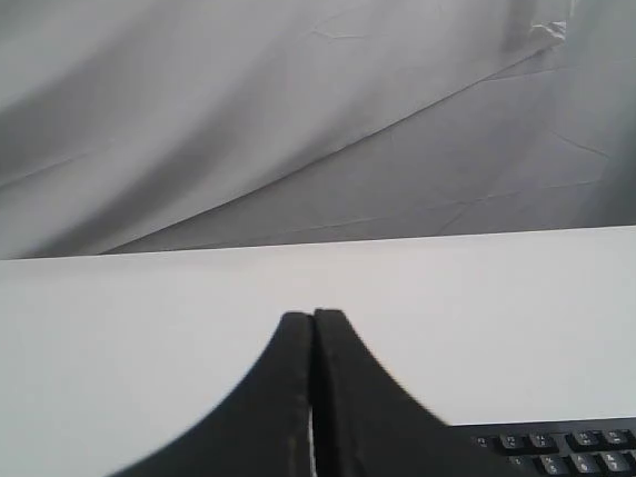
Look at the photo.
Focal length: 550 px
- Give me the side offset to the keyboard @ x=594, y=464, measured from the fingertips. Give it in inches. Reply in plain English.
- Estimate: 4.5 in right.
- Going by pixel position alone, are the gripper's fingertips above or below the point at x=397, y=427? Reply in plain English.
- The gripper's fingertips appear above the point at x=397, y=427 in the photo.
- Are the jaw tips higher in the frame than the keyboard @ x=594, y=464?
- Yes.
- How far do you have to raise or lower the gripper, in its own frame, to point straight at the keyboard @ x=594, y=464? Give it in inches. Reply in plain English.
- Moving 3.9 in down aligns it.
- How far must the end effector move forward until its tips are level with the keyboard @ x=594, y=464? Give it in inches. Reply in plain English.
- Estimated 3.0 in.
